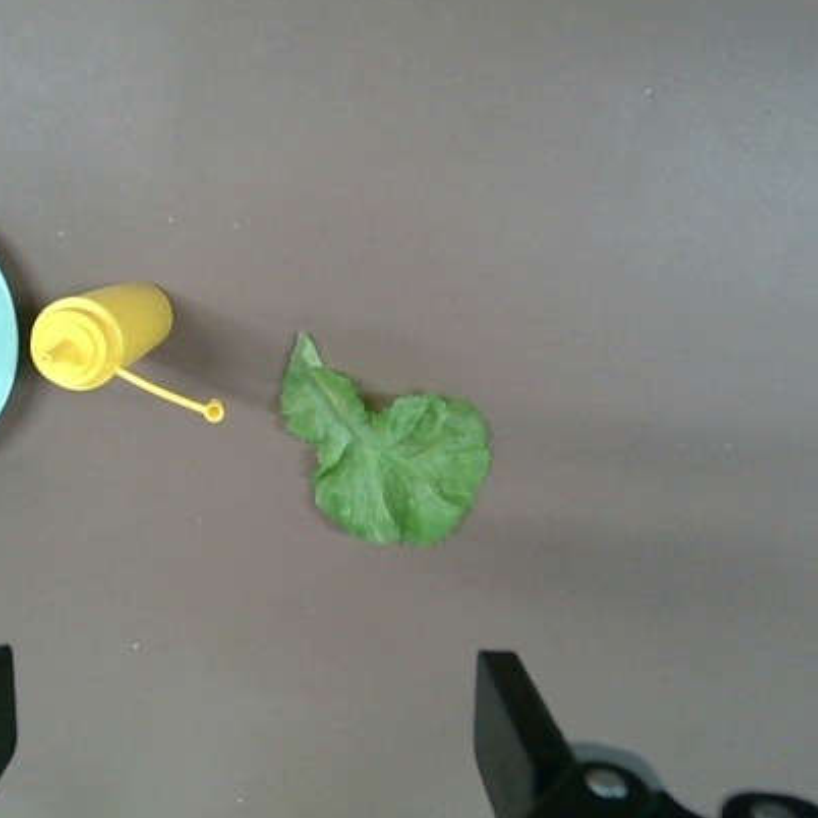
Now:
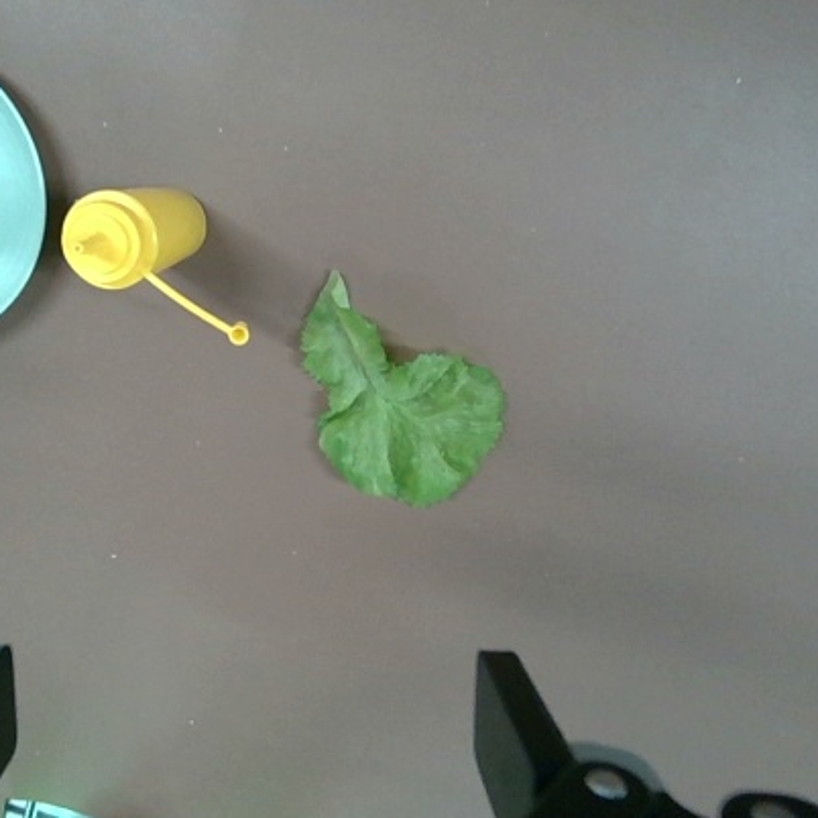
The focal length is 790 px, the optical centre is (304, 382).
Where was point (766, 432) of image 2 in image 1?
[746, 415]
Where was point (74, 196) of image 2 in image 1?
[41, 306]
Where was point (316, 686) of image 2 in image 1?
[356, 743]
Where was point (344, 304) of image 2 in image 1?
[316, 363]
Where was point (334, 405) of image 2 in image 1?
[324, 462]
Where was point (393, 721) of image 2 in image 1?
[439, 765]
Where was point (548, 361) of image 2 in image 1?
[521, 383]
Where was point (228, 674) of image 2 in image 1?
[268, 745]
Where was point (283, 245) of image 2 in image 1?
[248, 317]
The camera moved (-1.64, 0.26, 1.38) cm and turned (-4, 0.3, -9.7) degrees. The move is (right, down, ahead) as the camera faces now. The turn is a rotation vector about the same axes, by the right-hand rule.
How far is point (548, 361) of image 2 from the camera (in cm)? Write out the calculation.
Match in image 1: (521, 383)
Lens distortion: small
Without the rotation = (521, 383) rotated by (4, -0.3, 9.7) degrees = (518, 364)
Parallax in x = 518 - 548 = -30 px
Pixels from centre = 518 - 304 = 214 px
Depth = (focal length * move right - pixels from centre * move ahead) / parallax = (790 * (-1.64) - 214 * 1.38) / (-30) = (-1295.6 - 295.32) / (-30) = -1590.92 / (-30) = 53.0 cm
